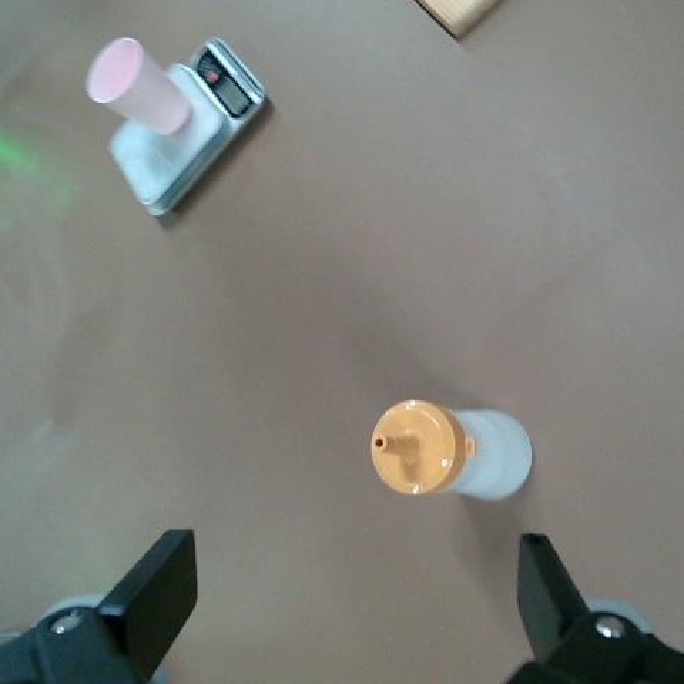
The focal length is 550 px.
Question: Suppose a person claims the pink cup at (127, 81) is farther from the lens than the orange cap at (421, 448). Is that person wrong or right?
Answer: right

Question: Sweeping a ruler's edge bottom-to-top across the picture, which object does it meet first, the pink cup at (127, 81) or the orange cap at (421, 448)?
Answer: the orange cap

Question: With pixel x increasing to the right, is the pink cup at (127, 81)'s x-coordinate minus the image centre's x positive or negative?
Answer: negative

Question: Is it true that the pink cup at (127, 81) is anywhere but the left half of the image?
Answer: no

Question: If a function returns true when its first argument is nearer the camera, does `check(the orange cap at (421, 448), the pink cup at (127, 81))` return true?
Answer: yes

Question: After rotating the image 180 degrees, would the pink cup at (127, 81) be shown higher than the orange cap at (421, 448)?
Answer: no

